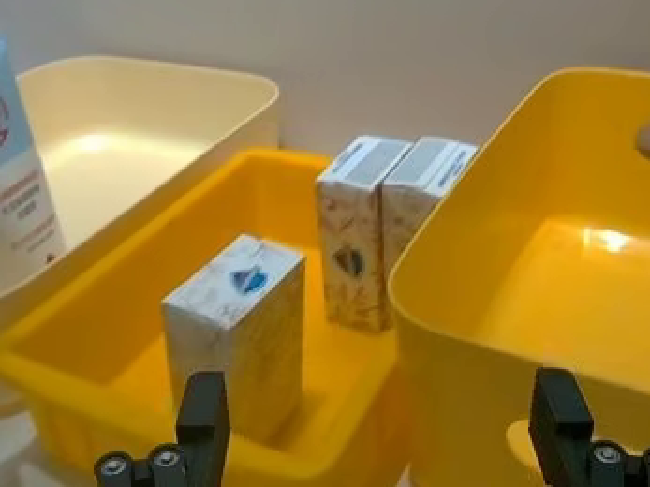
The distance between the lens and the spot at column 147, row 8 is 644 millimetres.
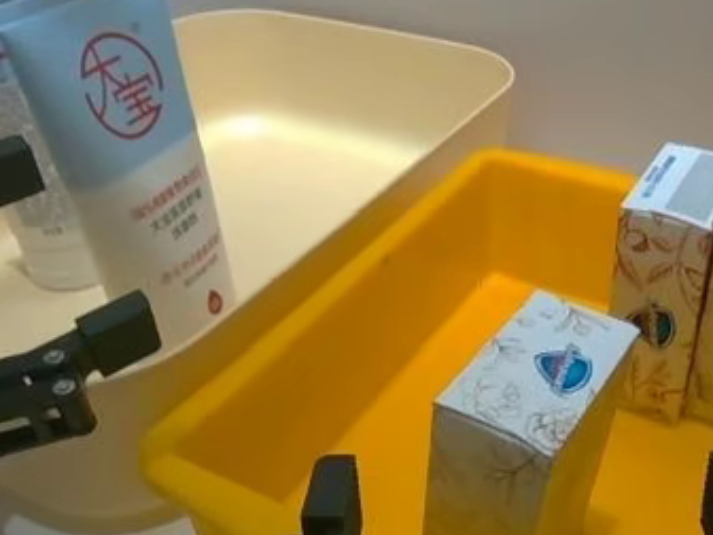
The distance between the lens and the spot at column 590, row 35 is 477 millimetres.
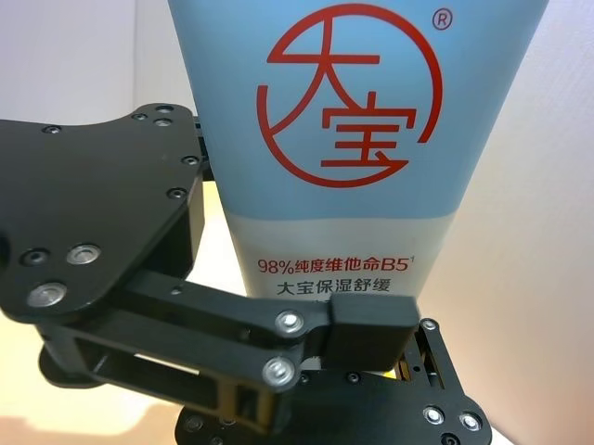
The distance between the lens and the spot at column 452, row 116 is 79 millimetres.
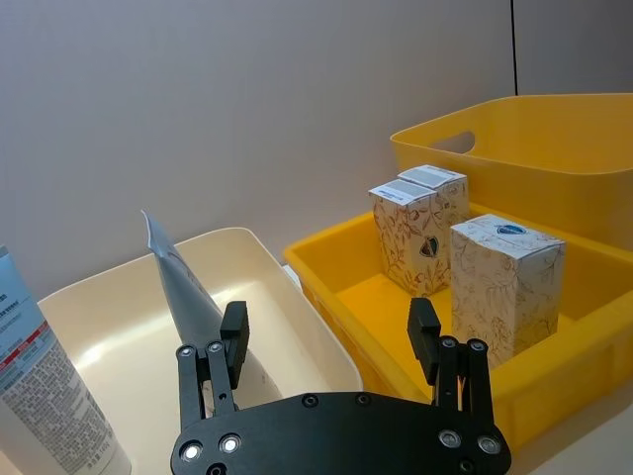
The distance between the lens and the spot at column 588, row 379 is 216 millimetres.
